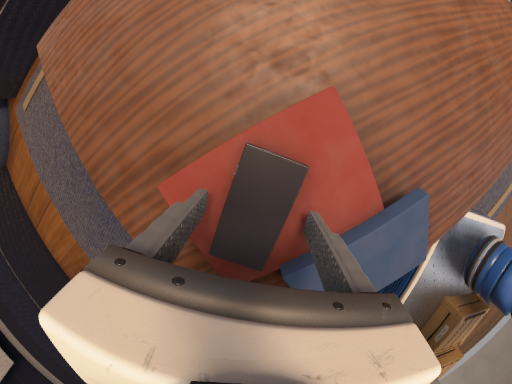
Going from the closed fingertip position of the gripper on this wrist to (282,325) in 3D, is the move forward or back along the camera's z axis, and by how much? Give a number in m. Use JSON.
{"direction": "back", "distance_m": 0.150}

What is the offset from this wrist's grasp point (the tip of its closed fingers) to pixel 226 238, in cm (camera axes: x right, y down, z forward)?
(-3.3, 3.0, 1.6)

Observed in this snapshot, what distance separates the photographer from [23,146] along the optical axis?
2.146 feet

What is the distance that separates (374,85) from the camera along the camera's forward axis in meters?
0.210

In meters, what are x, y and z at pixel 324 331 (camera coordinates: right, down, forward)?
(0.021, 0.044, 0.055)

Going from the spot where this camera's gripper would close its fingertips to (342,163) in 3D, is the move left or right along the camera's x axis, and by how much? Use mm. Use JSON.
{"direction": "right", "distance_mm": 90}

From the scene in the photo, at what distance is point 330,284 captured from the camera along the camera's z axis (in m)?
0.121

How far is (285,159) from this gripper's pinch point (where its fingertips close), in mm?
57

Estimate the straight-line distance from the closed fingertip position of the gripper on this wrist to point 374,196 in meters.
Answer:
0.136

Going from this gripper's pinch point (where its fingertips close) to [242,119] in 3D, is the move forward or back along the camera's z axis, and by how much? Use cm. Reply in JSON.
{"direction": "forward", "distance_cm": 2.1}

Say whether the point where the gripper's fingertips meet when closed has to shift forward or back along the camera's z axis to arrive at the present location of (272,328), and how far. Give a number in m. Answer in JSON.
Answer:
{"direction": "back", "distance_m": 0.153}

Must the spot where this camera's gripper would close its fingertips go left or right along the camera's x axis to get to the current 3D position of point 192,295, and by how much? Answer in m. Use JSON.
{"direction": "left", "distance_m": 0.022}

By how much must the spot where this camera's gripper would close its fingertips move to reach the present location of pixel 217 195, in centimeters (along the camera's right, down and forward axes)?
(-4.2, -1.6, 1.7)

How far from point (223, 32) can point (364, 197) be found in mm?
250

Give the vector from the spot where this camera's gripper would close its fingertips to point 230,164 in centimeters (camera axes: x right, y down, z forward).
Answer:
(-2.7, -4.7, 0.7)

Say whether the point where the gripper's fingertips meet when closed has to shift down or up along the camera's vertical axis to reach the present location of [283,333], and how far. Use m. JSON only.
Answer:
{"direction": "down", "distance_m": 0.022}

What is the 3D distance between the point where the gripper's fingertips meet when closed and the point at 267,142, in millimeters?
69

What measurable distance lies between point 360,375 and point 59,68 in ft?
1.508

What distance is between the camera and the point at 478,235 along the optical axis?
1.425ft

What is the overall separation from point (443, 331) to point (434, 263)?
0.323m
